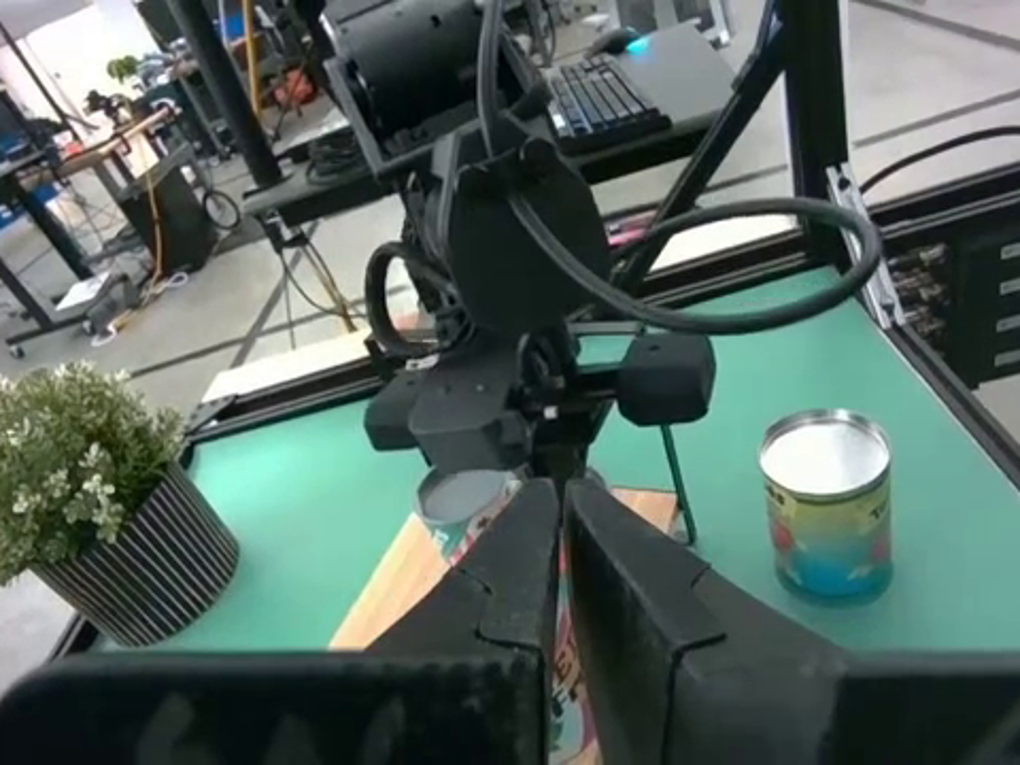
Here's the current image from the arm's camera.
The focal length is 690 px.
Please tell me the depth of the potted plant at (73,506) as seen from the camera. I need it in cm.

About 48.2cm.

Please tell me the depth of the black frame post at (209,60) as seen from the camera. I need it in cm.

About 101.7cm.

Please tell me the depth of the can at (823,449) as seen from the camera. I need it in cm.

About 37.4cm.

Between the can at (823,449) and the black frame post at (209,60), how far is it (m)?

About 1.027m.

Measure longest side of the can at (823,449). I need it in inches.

About 4.3in.

